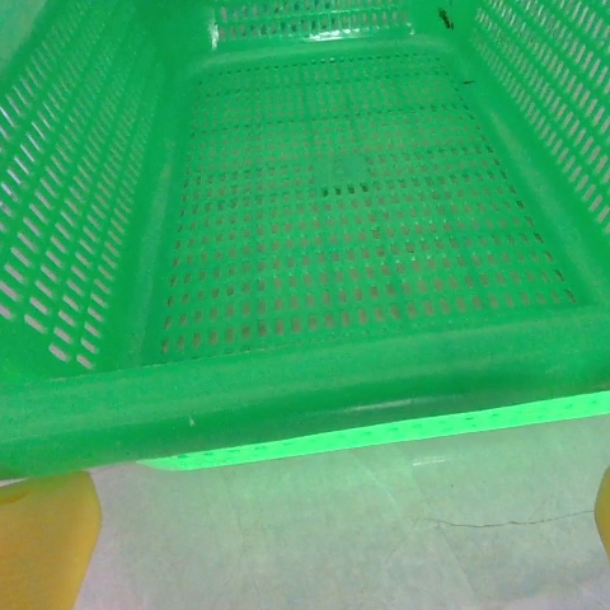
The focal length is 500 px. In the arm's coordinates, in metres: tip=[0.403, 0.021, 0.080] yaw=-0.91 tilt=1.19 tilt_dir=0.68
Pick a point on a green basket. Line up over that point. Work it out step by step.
Green basket: at (318, 369)
Going straight down, the gripper lands at: (346, 495)
Gap right in the image ≈ -0.003 m
Gap up in the image ≈ 0.007 m
Image right, in the arm's axes = (cos(yaw), sin(yaw)) = (cos(-0.91), sin(-0.91)) = (0.614, -0.790)
Image up, in the arm's axes = (-sin(yaw), cos(yaw)) = (0.790, 0.614)
Move = gap right × image right + gap up × image up = -0.003 × (0.614, -0.790) + 0.007 × (0.790, 0.614) = (0.004, 0.007) m
Goal = tip + move = (0.403, 0.021) + (0.004, 0.007) = (0.407, 0.028) m
Length of the move = √(0.004² + 0.007²) = 0.008 m
Lined up to begin with (within 0.02 m)? 0.008 < 0.02, so yes
